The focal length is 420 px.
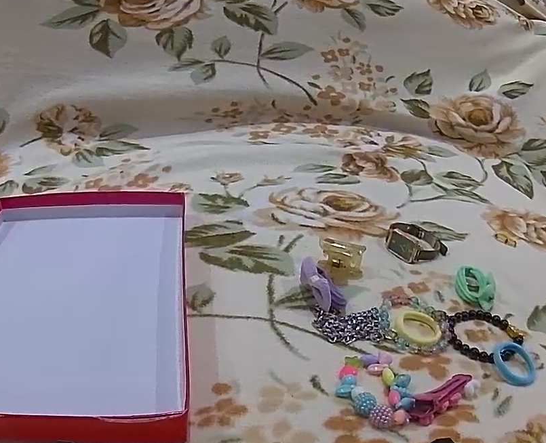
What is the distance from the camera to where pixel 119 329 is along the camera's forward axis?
279 millimetres

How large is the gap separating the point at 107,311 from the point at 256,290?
0.394 ft

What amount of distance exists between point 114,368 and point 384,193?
389mm

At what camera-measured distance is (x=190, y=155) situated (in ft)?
1.810

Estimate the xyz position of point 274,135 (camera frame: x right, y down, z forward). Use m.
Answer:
(0.003, -0.133, 0.632)

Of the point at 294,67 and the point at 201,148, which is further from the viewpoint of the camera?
the point at 294,67

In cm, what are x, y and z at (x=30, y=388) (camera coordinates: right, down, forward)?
(-15.5, 9.8, 21.7)

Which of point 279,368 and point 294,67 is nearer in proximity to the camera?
point 279,368

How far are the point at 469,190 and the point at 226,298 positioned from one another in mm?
429

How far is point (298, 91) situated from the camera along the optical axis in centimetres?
64.4

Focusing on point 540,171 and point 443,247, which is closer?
point 443,247

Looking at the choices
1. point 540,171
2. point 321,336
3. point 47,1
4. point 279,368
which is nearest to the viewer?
point 279,368

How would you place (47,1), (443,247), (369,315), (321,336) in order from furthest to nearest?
1. (47,1)
2. (443,247)
3. (369,315)
4. (321,336)

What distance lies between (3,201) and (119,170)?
0.158 metres

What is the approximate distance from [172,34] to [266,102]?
0.599ft

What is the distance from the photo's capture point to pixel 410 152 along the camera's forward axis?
64.3cm

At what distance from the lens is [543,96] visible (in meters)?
0.666

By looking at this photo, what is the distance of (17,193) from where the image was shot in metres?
0.492

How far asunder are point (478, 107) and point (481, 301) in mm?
492

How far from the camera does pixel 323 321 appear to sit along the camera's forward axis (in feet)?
1.000

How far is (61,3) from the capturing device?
0.527 meters

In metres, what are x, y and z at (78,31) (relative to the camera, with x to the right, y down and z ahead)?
(-0.283, -0.310, 0.547)

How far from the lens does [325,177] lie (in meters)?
0.543
